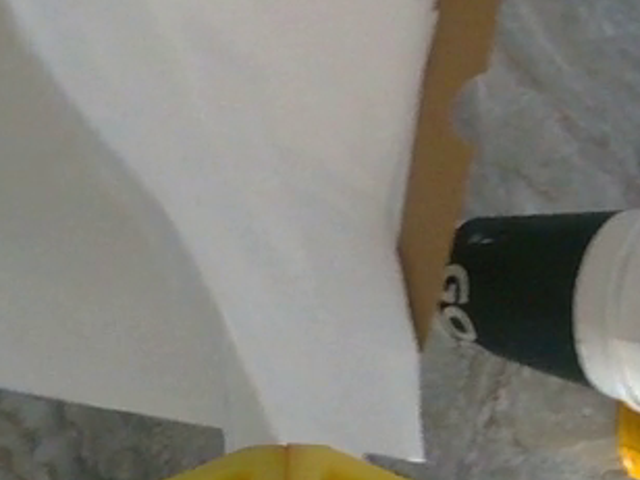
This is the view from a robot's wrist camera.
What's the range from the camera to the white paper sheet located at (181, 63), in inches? 11.0 in
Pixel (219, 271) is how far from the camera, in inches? 10.2 in
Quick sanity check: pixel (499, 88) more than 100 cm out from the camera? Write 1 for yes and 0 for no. 0
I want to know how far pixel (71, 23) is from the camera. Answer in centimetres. 24.1 cm
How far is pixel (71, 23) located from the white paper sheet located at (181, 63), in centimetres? 4.7 cm
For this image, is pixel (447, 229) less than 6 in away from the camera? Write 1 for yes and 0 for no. 0
